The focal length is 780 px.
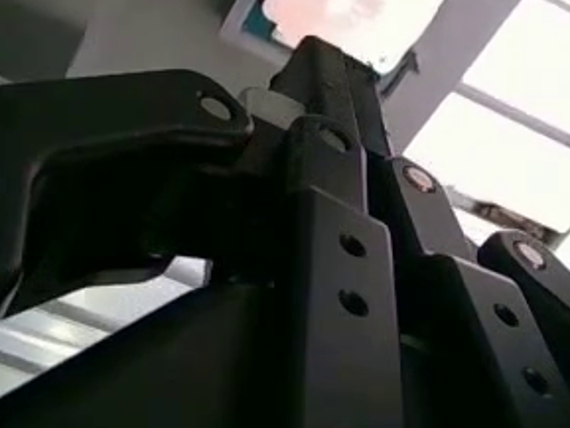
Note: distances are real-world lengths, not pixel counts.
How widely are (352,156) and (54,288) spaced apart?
0.047 m

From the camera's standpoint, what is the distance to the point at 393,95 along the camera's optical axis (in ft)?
0.758

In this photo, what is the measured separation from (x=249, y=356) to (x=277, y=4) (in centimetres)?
14.6

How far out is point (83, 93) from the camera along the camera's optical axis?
0.100 meters

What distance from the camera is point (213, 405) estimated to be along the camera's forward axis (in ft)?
0.244

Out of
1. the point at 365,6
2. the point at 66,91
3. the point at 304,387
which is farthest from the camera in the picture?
the point at 365,6

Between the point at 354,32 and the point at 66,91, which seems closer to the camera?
the point at 66,91

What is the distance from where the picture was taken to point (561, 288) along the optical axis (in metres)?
0.113

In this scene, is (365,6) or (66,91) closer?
(66,91)

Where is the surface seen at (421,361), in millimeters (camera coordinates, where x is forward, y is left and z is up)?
(92, -16, -17)

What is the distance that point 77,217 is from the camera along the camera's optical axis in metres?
0.099

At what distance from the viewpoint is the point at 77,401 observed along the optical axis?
0.068 metres

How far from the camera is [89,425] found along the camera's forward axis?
67 mm

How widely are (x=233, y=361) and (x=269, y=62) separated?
0.553 ft

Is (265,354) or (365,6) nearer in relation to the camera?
(265,354)

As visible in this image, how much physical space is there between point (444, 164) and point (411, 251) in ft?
0.544

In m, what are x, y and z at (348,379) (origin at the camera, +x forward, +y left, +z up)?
(0.073, -0.006, -0.015)

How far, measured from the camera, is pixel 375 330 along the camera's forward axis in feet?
0.270

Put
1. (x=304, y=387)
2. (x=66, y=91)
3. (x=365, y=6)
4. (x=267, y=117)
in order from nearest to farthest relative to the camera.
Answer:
1. (x=304, y=387)
2. (x=66, y=91)
3. (x=267, y=117)
4. (x=365, y=6)

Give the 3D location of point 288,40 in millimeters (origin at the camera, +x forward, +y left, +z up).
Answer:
(217, -1, 49)

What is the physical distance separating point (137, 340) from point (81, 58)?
0.574 feet

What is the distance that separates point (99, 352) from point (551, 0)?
0.657 feet

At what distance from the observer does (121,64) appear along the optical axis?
23.6 centimetres
